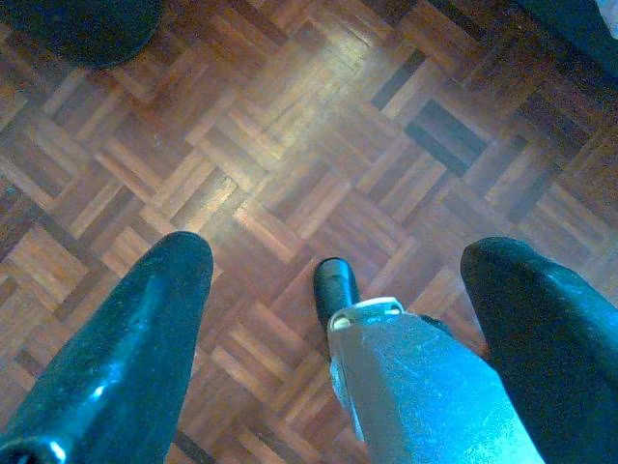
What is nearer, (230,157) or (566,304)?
(566,304)

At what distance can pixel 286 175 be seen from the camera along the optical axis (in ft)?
2.155

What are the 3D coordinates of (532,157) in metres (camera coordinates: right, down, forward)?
(0.380, -0.131, 0.654)

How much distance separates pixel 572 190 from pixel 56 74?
90.7cm

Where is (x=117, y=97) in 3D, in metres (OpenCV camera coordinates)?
(-0.328, -0.237, 0.672)

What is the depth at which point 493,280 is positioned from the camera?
3.51 inches

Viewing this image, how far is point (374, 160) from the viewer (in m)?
0.657

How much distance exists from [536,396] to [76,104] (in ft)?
2.589

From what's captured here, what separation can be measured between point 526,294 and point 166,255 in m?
0.073

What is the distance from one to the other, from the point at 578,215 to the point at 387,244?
1.074 feet

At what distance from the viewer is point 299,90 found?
661 mm

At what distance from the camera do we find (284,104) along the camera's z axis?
2.168ft

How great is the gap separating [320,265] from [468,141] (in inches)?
12.83

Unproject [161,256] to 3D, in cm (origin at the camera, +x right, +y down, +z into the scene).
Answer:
(-3.0, 0.5, 8.0)

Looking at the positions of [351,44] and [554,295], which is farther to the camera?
[351,44]

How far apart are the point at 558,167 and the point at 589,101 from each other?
0.126m

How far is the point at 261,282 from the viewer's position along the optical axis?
2.148 ft

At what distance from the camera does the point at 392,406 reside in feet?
0.503

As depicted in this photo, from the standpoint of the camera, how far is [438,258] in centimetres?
65.0

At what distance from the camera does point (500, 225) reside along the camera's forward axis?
651mm

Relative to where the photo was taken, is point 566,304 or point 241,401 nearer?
point 566,304
